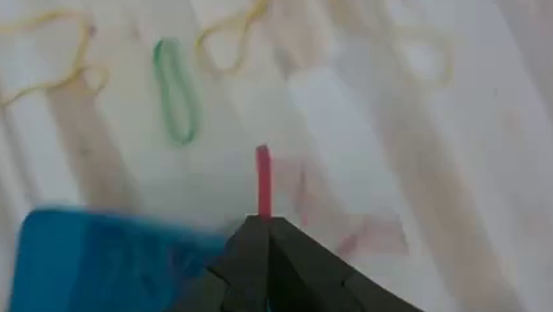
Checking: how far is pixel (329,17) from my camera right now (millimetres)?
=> The depth of pixel (329,17) is 314 mm.
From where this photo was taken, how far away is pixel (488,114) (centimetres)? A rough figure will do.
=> The z-distance from the camera to pixel (488,114) is 31 cm.
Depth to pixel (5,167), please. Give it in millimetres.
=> Pixel (5,167) has a depth from the camera of 316 mm.
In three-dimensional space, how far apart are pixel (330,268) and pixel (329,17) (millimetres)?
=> As the crow flies, pixel (330,268) to pixel (329,17) is 267 mm.
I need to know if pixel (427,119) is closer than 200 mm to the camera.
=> no
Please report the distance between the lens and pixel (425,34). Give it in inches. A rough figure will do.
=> Seen from the camera, pixel (425,34) lies at a depth of 12 in.
